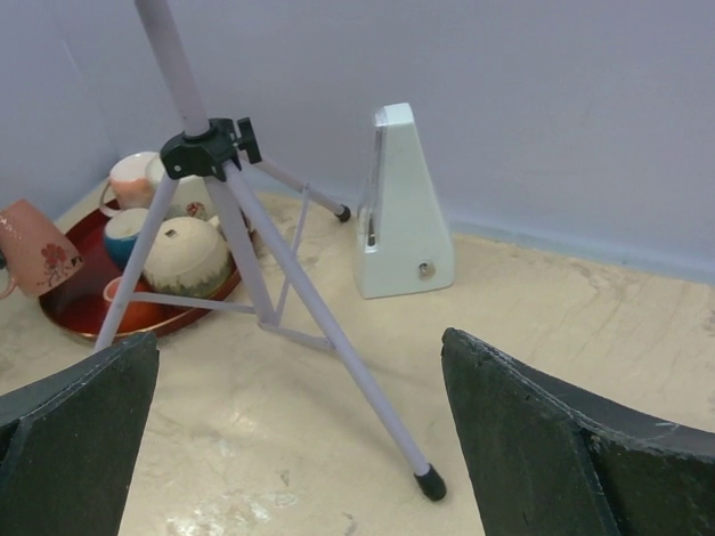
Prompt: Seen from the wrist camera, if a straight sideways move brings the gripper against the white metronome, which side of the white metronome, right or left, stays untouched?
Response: right

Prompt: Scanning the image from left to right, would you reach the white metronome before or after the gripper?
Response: after

